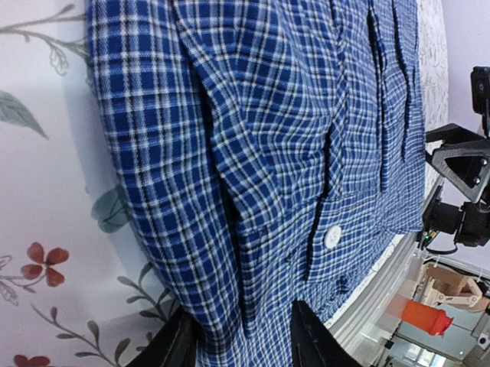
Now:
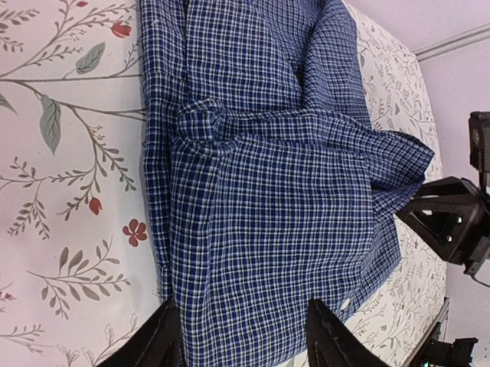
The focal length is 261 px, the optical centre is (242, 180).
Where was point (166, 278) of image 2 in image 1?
moved
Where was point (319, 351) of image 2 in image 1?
on the gripper
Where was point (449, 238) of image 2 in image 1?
moved
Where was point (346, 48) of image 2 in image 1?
out of view
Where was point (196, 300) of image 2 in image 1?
moved
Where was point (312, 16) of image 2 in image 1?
out of view
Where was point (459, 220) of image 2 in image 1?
moved
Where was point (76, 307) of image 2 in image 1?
out of view
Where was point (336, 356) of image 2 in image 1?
on the gripper
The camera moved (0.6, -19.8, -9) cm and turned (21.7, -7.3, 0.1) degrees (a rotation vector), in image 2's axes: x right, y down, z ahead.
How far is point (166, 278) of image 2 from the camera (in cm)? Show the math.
In image 1: it moved, so can't triangulate
Depth ≈ 15.1 cm
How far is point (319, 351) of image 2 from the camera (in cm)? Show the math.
In image 1: it moves with the camera, so can't triangulate
Depth ≈ 7.5 cm
